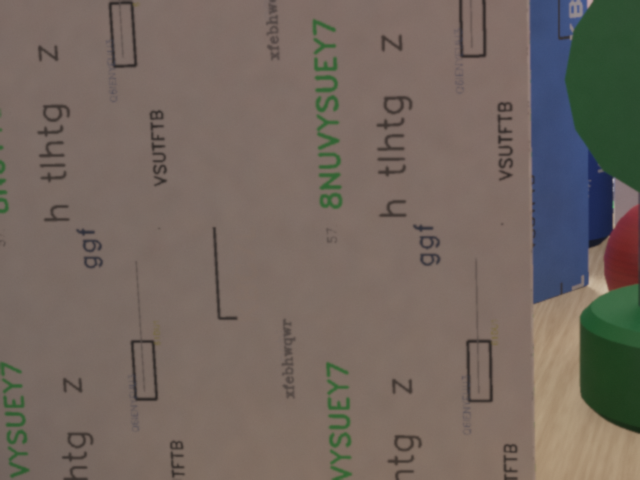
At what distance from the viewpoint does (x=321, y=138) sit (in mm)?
398

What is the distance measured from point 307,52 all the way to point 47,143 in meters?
0.075

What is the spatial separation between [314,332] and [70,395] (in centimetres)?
7.1

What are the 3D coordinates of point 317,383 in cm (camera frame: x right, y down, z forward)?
(-0.1, 3.9, 41.2)

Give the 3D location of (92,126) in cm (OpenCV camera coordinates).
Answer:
(-6.1, -3.0, 40.6)

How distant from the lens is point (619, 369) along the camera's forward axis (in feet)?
1.658

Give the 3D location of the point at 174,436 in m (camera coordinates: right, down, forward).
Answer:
(-0.040, 0.054, 0.421)

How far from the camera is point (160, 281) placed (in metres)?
0.412

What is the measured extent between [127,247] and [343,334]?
0.063 m

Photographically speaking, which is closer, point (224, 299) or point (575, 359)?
point (224, 299)

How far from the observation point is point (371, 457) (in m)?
0.414

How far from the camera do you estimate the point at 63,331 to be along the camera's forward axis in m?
0.419

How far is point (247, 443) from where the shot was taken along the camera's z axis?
1.371 feet

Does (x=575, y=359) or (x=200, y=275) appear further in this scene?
(x=575, y=359)

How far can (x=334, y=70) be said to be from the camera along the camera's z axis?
394 millimetres

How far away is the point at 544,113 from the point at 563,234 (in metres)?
0.059

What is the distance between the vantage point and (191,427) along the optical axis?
419 millimetres

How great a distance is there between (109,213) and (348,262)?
0.216 ft

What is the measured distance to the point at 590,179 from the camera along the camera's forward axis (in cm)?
79.0

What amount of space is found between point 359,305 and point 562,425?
0.142 m

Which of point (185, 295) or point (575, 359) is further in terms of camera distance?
point (575, 359)
